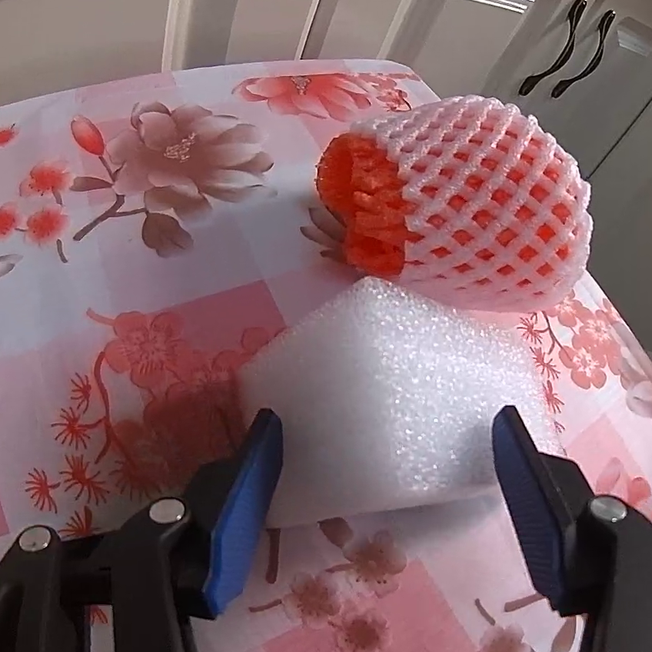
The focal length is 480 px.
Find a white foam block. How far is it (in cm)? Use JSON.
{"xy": [388, 388], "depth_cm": 11.2}
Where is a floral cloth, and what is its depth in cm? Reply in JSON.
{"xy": [21, 308], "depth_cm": 12.8}
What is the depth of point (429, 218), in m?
0.137
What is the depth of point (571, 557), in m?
0.069
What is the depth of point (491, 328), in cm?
14.9
